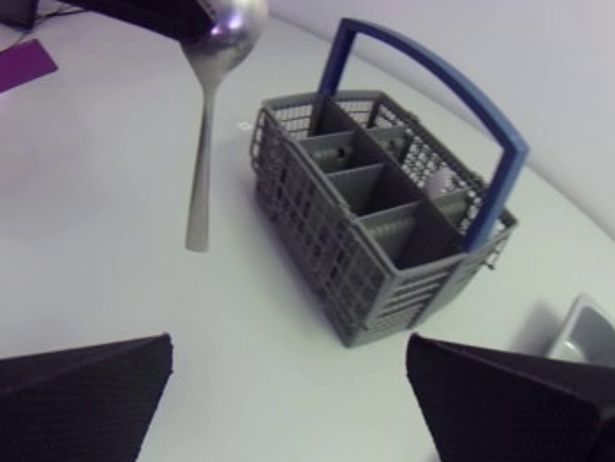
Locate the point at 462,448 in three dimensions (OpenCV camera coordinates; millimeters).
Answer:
(34, 46, 72)

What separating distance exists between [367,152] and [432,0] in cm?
48.1

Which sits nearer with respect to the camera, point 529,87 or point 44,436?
point 44,436

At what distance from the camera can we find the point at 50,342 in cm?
28.5

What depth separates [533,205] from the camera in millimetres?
546

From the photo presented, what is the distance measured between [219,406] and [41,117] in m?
0.50

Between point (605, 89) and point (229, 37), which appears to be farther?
point (605, 89)

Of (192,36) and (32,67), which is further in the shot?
(32,67)

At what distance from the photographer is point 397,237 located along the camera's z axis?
1.056 ft

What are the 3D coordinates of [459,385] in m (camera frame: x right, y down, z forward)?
(0.033, 0.033, 0.078)

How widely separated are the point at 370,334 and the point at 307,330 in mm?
57

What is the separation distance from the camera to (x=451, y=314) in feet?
1.26

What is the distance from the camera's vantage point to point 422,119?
650 mm

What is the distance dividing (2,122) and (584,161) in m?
0.94

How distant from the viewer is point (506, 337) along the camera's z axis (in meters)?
0.38

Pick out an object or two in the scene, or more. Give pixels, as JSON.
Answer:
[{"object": "spoon", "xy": [205, 104]}]

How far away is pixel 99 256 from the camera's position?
355 millimetres

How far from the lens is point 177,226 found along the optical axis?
398mm
